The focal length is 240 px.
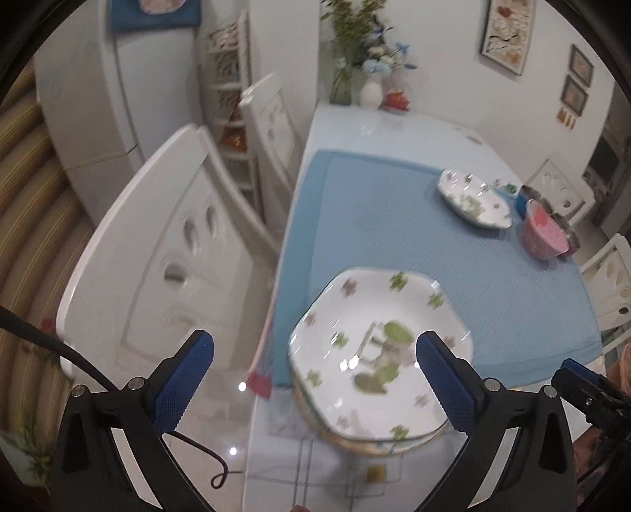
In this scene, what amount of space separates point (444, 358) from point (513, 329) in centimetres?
32.4

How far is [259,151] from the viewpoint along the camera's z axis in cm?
47.9

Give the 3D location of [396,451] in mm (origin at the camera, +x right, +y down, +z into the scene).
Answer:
(77, 176, 166)

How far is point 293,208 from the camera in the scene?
0.394 meters

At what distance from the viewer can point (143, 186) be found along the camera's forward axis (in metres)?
0.191

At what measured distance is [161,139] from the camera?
27.19 inches

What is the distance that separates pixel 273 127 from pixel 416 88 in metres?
0.723

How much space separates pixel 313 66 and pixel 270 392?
917mm

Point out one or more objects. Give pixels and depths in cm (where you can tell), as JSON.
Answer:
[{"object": "pink bowl", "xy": [544, 231]}, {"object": "gold-rimmed plate", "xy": [353, 445], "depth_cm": 17.0}, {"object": "blue mat", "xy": [394, 221], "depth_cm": 38.5}, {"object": "white flowered plate", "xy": [378, 354], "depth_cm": 24.2}]

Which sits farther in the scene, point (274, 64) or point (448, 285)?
point (274, 64)

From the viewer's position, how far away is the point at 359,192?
0.425 meters

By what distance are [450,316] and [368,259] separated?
0.140 m

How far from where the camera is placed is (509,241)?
1.258ft

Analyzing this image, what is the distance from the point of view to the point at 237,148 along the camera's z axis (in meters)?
0.939

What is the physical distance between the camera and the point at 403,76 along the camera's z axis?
750mm

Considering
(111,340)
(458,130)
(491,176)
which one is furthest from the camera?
(458,130)

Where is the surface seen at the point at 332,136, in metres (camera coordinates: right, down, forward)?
(0.053, -0.355, 0.610)
